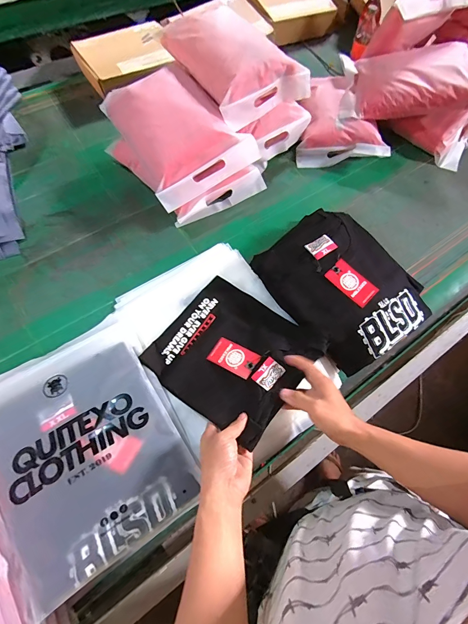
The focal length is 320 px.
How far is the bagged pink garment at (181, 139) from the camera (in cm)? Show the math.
Edges: (122, 87), (218, 183)
Actual size ≈ 29.8 cm
Size in the image = √((218 - 122)² + (183 - 87)²) = 136 px
Distance = focal length · actual size / size in the image = 320 · 29.8 / 136 = 70.1 cm
